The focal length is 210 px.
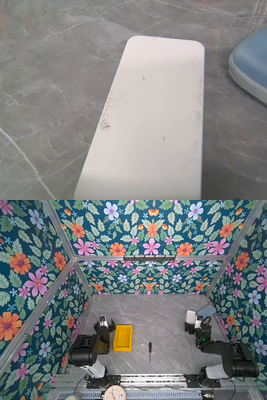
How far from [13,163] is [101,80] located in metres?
0.116

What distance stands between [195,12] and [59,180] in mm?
265

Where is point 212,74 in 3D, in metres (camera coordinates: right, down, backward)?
(0.084, -0.026, -0.234)

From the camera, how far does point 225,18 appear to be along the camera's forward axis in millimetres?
289

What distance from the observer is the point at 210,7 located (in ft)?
1.014

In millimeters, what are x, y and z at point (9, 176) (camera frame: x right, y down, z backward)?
(-109, 62, -180)

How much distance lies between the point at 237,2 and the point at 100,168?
304 millimetres

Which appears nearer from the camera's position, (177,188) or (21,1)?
(177,188)

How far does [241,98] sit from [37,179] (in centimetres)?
20.0

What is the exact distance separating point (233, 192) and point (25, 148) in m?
0.179

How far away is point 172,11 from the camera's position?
308mm

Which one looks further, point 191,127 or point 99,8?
point 99,8

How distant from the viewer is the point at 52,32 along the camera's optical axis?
0.973 feet

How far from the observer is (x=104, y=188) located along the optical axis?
117mm

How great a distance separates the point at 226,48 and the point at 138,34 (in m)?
0.109

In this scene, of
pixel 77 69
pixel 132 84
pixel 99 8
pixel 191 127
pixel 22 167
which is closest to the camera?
pixel 191 127

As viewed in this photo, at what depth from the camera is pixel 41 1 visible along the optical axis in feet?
1.147

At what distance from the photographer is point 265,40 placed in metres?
0.211

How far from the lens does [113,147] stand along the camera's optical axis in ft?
0.433

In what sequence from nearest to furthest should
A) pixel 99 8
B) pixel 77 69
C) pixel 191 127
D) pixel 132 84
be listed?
pixel 191 127
pixel 132 84
pixel 77 69
pixel 99 8

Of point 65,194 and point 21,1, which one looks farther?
point 21,1

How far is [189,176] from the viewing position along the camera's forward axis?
0.389ft

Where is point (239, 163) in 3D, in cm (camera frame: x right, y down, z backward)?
(8.4, 4.7, -17.9)
